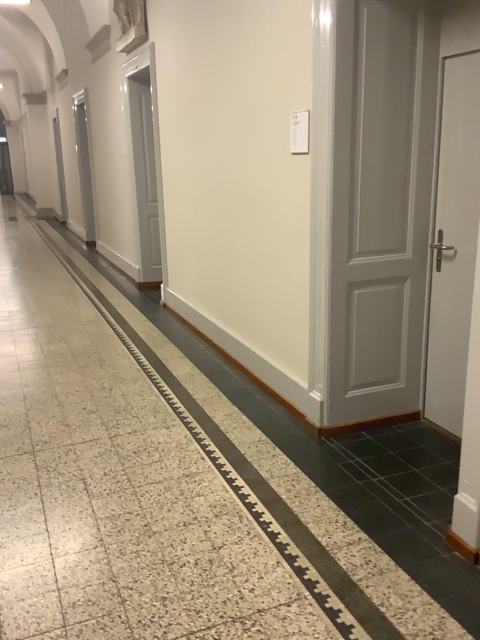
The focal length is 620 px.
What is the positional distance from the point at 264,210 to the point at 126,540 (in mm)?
2196

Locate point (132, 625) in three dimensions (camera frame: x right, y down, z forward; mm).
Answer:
(-358, 1018, 2083)

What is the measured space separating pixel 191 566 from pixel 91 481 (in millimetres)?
841

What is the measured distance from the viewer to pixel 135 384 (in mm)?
4252

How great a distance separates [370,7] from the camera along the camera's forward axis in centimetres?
297

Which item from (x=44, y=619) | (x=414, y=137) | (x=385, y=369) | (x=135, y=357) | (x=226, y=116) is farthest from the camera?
(x=135, y=357)

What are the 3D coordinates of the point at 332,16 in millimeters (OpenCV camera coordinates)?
(439, -1438, 2947)

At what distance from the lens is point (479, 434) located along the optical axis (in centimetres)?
225

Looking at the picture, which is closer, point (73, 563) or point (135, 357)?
point (73, 563)

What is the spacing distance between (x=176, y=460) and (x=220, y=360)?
1623mm

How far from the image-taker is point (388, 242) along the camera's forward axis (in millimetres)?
3352

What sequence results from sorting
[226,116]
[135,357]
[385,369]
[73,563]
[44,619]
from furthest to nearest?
[135,357], [226,116], [385,369], [73,563], [44,619]

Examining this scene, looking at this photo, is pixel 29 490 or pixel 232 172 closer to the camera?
pixel 29 490

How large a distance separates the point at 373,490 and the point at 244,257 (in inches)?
79.3

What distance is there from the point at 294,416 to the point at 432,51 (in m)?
2.10

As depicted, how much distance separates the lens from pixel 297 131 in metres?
3.40

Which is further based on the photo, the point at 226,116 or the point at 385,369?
the point at 226,116

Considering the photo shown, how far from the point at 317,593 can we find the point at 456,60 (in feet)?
8.31

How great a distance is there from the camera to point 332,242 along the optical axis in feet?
10.5

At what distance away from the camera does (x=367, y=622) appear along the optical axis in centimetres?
206

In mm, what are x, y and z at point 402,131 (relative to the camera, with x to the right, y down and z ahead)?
(843, -975, 3206)

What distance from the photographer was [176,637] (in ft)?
6.65

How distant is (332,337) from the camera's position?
3.32 meters
